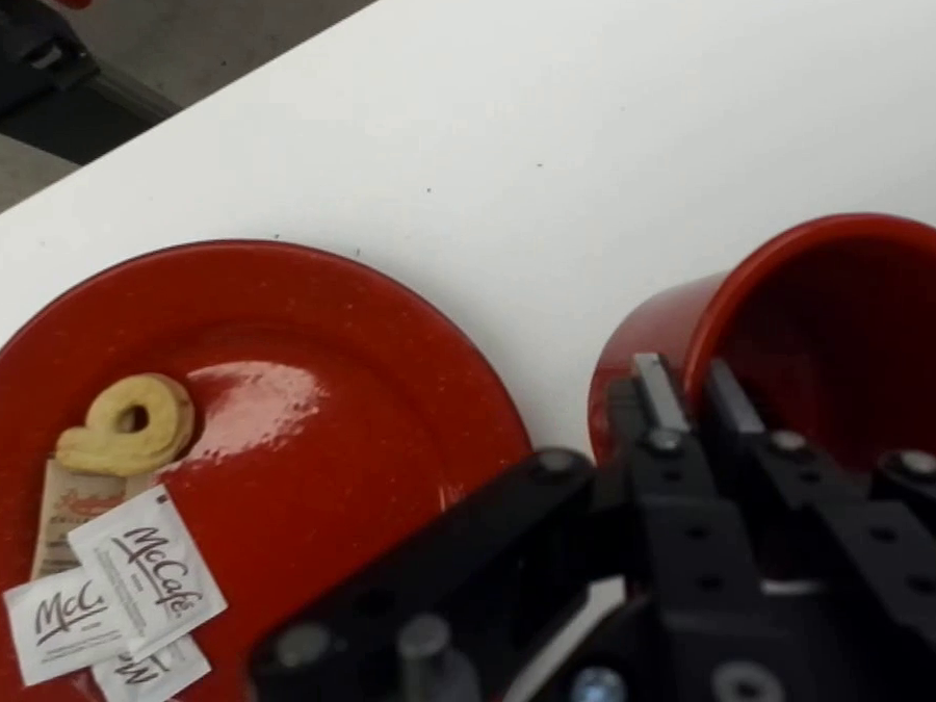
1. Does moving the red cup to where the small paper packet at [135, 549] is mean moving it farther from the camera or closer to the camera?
farther
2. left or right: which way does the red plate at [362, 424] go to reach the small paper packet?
left
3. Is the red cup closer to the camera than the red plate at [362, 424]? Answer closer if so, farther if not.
closer
